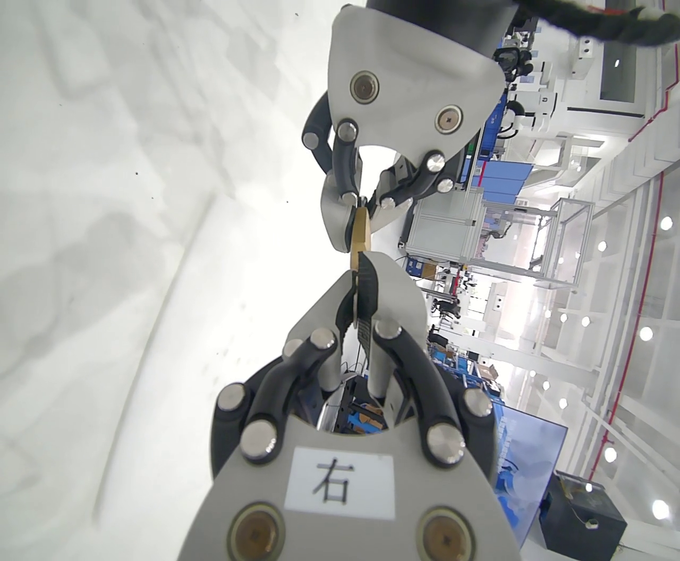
Of the spot at 172,170 and the padlock @ 360,233, the one sitting further away is the spot at 172,170.
In the real scene, the padlock @ 360,233 and the spot at 480,196 are separated by 292.9 centimetres, point to point.
The z-distance from the camera to the spot at 448,23 is 9.4 centimetres.
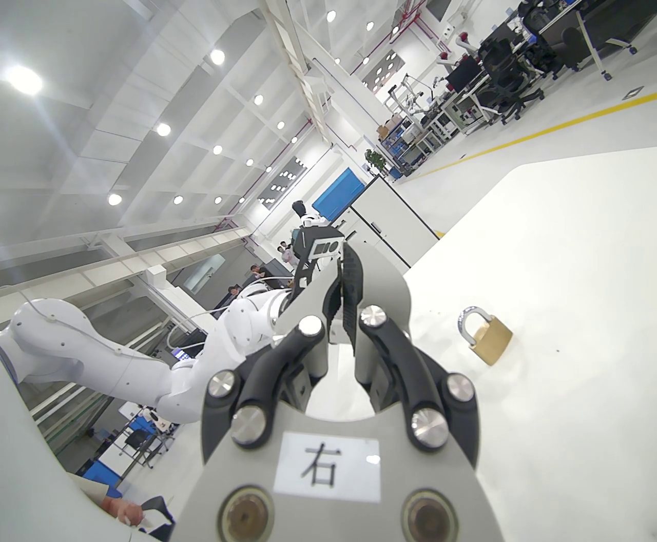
Of the spot at 106,108 and the padlock @ 490,340, the one sitting further away is the spot at 106,108.
In the real scene, the padlock @ 490,340 and the spot at 516,113 are separated by 439.6 centimetres, point to point.
The z-distance from the camera to the spot at 175,41 is 261.1 centimetres.
